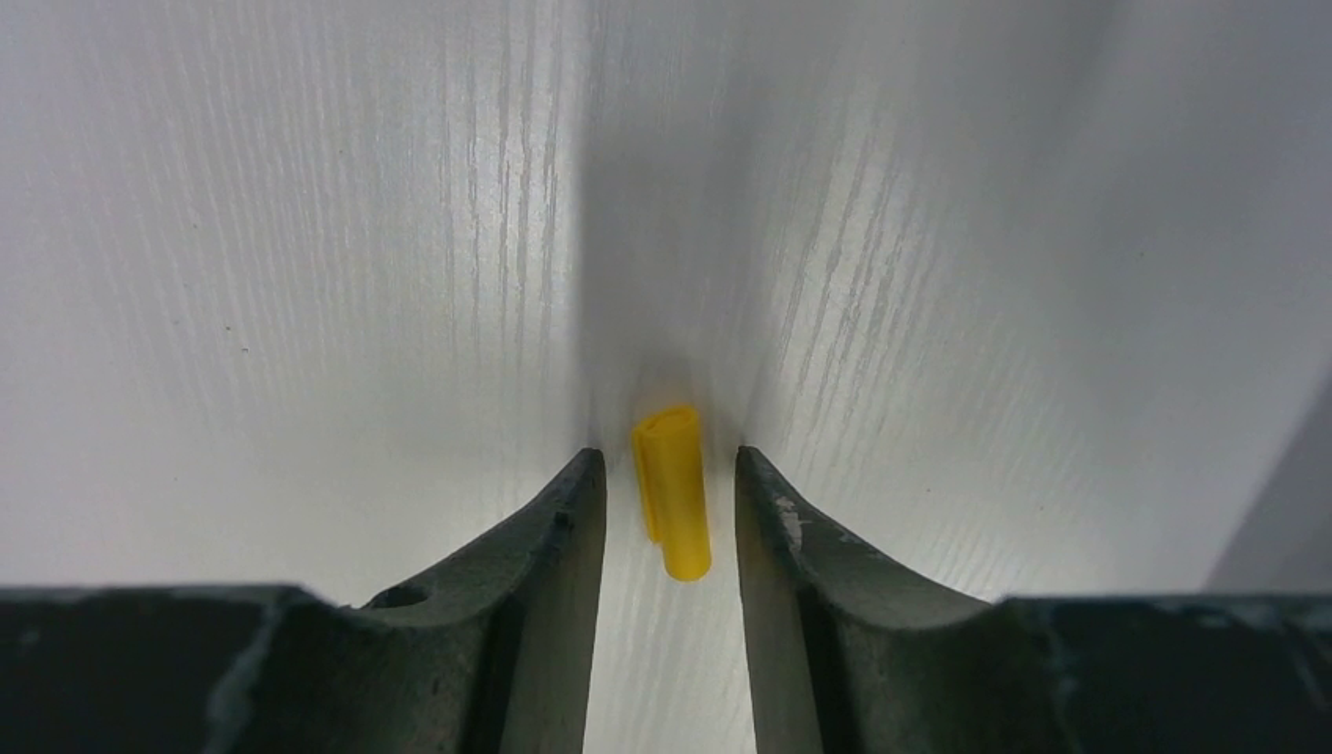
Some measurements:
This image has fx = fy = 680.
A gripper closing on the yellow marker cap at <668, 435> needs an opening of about 0.5 inches.
